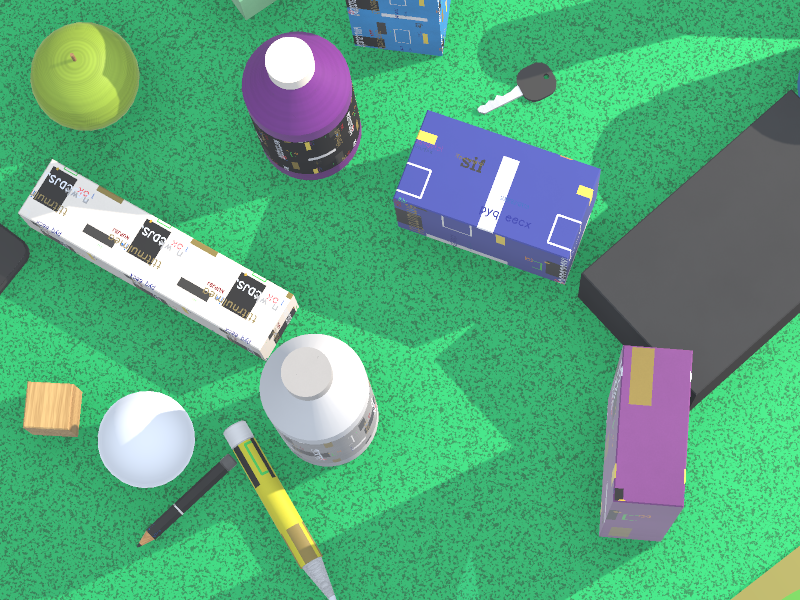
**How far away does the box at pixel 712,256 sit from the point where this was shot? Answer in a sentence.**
The scene depth at the box at pixel 712,256 is 4.3 feet.

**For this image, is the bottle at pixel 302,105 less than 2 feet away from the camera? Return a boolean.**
False

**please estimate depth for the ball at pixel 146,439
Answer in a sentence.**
The distance between the lens and the ball at pixel 146,439 is 4.3 feet.

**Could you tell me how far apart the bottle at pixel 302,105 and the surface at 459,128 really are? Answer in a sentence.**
The distance from the bottle at pixel 302,105 to the surface at 459,128 is 0.4 feet.

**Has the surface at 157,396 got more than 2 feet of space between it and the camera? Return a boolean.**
True

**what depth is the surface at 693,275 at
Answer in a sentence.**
The depth of the surface at 693,275 is 4.3 feet.

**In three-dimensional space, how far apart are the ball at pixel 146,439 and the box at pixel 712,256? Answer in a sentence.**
The distance separating the ball at pixel 146,439 and the box at pixel 712,256 is roughly 1.2 feet.

